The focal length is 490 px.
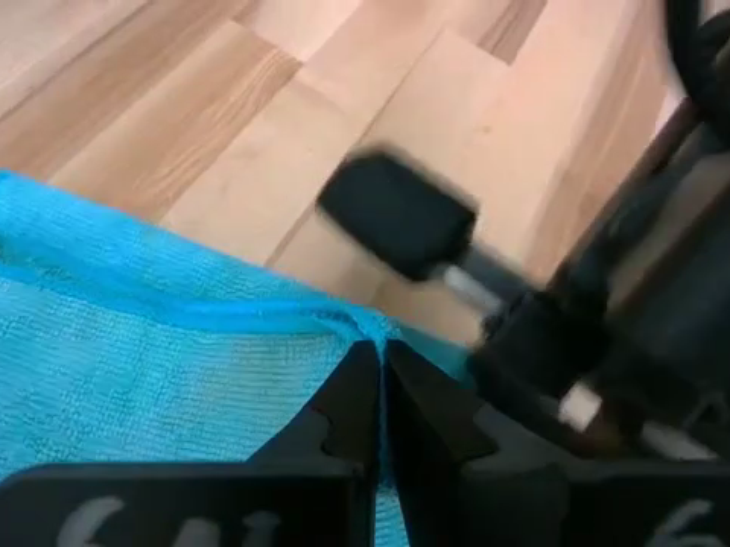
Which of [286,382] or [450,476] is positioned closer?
[450,476]

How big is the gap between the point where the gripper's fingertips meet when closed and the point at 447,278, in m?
0.049

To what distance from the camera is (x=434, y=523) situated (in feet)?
0.229

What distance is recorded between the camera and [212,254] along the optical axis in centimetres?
17.9

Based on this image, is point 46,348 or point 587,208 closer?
point 46,348

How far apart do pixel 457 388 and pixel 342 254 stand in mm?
130

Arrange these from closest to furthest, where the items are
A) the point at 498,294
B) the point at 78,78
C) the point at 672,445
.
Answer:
the point at 672,445 < the point at 498,294 < the point at 78,78

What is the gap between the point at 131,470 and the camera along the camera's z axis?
0.034 m

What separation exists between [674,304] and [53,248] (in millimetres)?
183

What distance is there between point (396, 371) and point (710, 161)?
83mm

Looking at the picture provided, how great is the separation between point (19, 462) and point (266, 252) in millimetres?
109

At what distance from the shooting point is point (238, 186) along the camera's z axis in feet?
0.675

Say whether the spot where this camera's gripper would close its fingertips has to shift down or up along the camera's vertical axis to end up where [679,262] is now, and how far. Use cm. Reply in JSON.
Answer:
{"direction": "up", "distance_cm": 2.3}

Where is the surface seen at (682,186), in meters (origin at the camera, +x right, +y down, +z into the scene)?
(0.071, -0.020, 0.115)

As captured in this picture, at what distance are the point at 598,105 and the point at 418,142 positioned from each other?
0.122m

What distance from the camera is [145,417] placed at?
0.159m

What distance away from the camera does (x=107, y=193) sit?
0.617ft

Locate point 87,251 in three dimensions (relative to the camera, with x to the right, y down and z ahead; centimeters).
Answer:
(-9.8, -0.8, 16.7)

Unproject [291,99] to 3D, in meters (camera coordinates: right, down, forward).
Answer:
(-0.035, -0.082, 0.232)

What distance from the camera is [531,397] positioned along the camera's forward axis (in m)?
0.126

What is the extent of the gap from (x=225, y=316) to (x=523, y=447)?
0.433 feet

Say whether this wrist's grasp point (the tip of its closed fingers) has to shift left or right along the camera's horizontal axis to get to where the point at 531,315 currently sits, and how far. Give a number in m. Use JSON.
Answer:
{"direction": "right", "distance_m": 0.041}

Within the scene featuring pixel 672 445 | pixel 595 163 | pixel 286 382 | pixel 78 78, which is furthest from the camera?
pixel 595 163

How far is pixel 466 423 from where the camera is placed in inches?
2.70

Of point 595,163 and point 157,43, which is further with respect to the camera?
point 595,163

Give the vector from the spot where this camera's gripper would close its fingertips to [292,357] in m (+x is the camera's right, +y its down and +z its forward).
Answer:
(-0.029, 0.010, 0.066)

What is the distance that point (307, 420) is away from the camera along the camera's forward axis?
0.068 m
